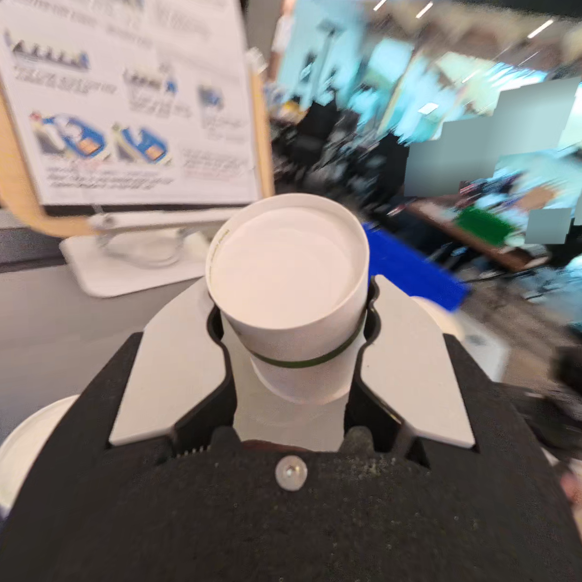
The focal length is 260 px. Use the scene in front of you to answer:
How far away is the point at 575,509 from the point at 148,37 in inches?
29.40

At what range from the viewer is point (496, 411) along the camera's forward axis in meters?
0.06

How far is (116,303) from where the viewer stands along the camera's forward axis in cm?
36.9

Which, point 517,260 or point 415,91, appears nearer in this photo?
point 517,260

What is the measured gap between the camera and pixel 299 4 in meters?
4.61

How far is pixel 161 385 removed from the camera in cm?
7.0

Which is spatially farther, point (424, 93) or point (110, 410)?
point (424, 93)

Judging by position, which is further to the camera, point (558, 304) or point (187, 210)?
point (558, 304)

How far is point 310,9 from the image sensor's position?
14.919ft

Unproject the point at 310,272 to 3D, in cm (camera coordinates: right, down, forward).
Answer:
(0.7, -0.7, 10.0)

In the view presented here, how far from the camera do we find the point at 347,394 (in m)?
0.36

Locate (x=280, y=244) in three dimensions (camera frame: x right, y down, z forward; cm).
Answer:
(-0.5, -1.9, 10.8)

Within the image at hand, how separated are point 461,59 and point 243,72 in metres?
5.67

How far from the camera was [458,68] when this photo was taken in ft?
13.56

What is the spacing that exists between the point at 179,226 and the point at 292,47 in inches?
251.66

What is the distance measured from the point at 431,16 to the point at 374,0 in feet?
3.02

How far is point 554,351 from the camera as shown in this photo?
2.30 m
